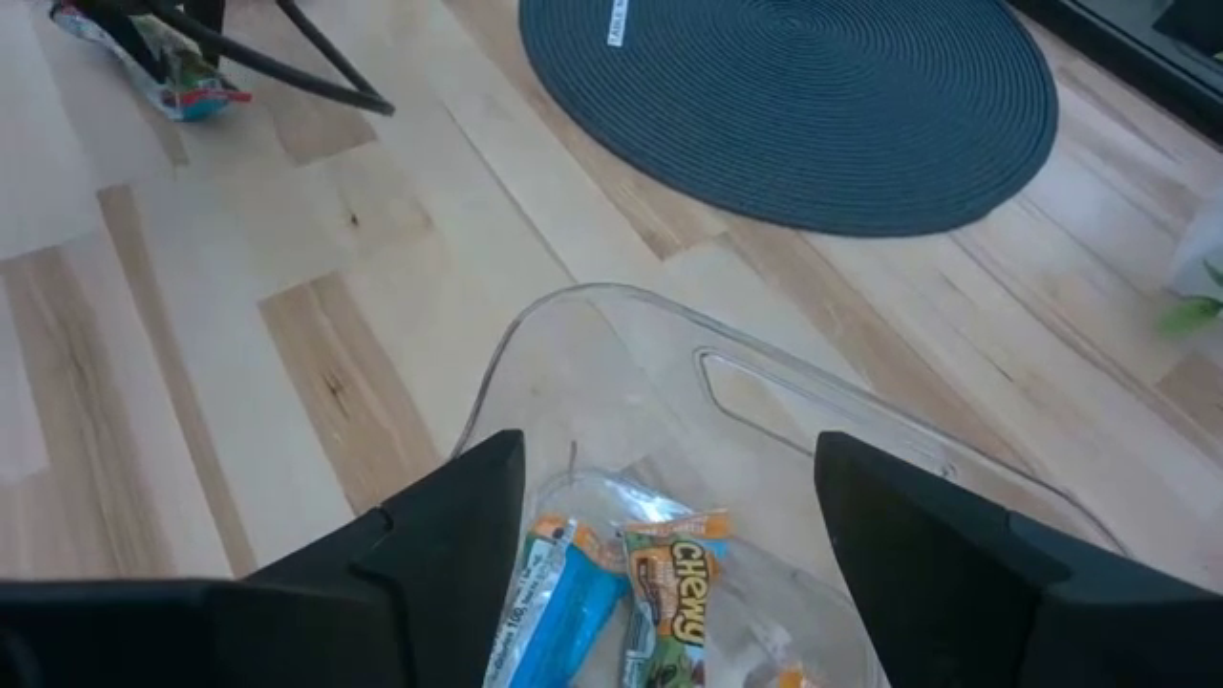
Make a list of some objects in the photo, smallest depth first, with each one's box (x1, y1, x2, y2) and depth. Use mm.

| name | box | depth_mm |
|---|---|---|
| snack wrapper | [483, 514, 629, 688] | 211 |
| snack wrapper | [623, 510, 730, 688] | 215 |
| clear plastic bin | [457, 285, 1124, 688] | 277 |
| green plant | [1158, 262, 1223, 336] | 337 |
| round dark placemat | [520, 0, 1057, 235] | 393 |

